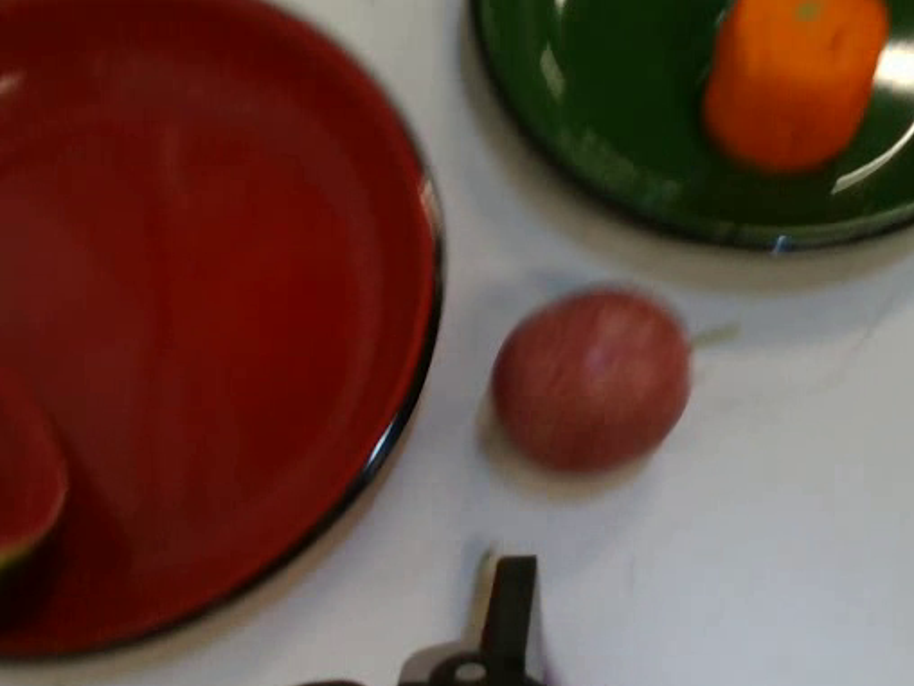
Q: how wide would u say the round reddish fruit near (591,379) is
Give it in m. Number only.
A: 0.06
Q: In terms of distance to the camera, which is greater: the red plate near (216,287) or the round reddish fruit near (591,379)?
A: red plate
